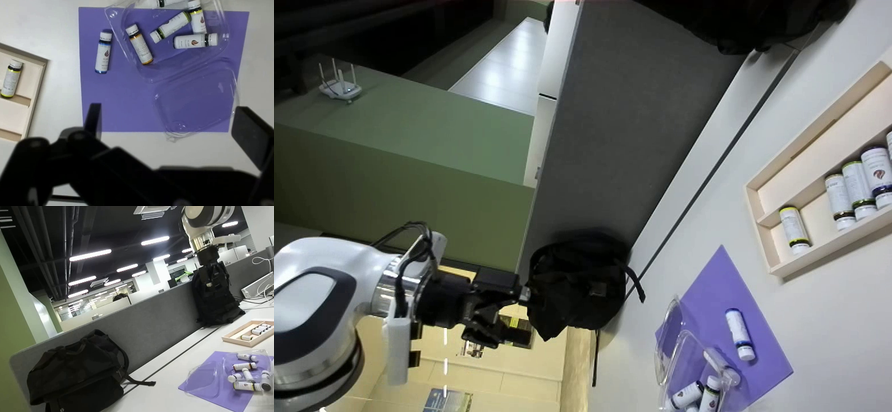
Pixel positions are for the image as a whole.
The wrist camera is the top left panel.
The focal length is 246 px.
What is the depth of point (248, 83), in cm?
52.6
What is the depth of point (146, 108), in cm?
52.7
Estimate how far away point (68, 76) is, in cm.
50.1
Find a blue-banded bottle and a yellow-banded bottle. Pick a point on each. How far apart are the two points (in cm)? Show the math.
Blue-banded bottle: pixel (102, 52), depth ≈ 46.4 cm
Yellow-banded bottle: pixel (10, 79), depth ≈ 47.1 cm
Offset in the image plane ≈ 18.4 cm
Depth offset = 47.1 - 46.4 = 0.7 cm
Total distance = √(offset in the image plane² + depth offset²) = √(18.4² + 0.7²) = 18.4 cm
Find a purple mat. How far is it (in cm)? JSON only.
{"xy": [121, 108], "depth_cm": 52.6}
